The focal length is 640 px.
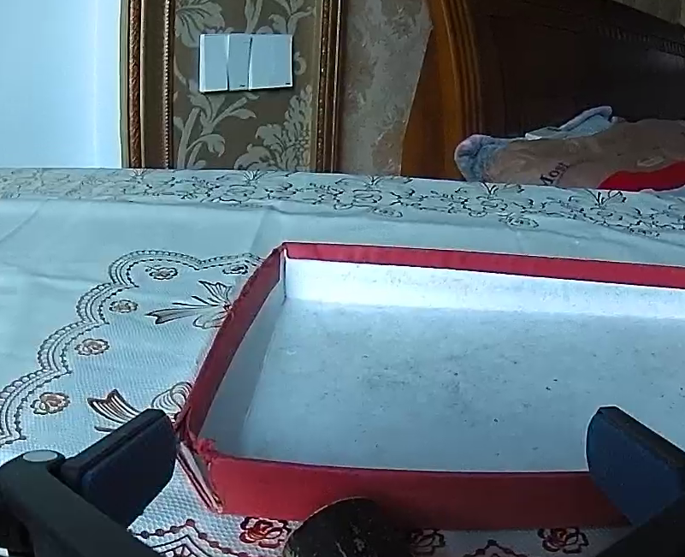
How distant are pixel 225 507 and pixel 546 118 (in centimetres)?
145.7

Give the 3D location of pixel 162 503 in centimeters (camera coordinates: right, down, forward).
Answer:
(-6.5, 8.1, 21.6)

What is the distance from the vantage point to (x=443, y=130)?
125.8 cm

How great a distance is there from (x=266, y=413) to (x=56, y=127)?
28.95 inches

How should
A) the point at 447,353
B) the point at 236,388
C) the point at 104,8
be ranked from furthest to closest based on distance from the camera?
the point at 104,8
the point at 447,353
the point at 236,388

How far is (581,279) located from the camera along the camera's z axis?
36.6cm

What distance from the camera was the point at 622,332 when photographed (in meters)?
0.350

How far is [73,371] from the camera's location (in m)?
0.294

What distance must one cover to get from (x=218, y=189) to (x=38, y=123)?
412 millimetres

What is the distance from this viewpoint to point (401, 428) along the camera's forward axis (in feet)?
0.878

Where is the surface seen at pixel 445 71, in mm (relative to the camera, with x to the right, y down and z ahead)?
(202, -413, 1223)

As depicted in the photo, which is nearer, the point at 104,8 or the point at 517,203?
the point at 517,203

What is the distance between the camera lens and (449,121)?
1245 mm

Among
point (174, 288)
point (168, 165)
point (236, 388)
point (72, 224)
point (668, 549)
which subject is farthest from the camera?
point (168, 165)

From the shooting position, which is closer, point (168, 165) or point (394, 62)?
point (168, 165)

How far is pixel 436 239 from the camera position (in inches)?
19.47

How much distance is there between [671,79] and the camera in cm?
217.3

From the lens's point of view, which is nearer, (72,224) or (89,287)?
(89,287)

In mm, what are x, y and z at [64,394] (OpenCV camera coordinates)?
(-129, 54, 275)

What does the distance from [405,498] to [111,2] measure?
828 mm

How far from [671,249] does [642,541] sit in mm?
502

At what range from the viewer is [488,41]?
1.282m

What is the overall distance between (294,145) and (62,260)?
715 mm
